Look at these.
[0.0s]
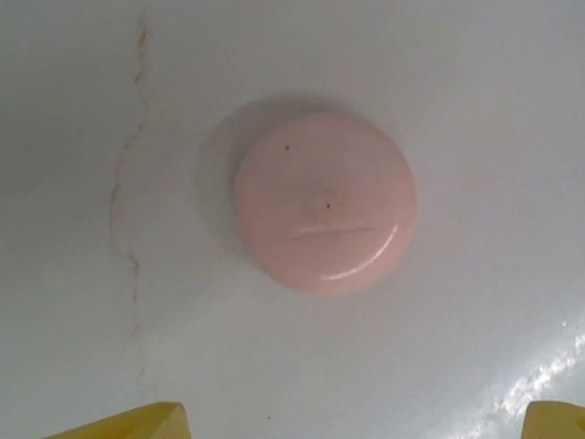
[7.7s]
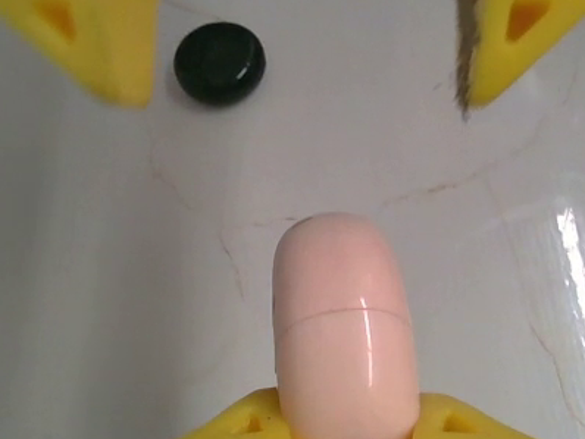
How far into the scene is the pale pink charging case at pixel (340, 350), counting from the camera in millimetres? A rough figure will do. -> 74
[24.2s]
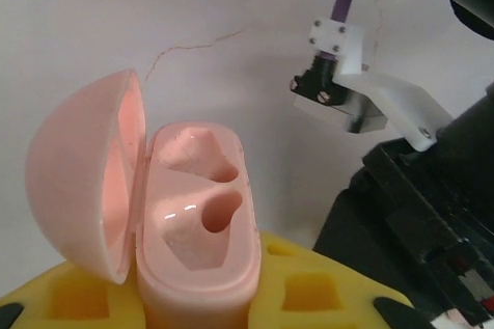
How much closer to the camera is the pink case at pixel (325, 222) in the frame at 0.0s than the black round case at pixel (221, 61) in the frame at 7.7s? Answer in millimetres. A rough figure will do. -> 157
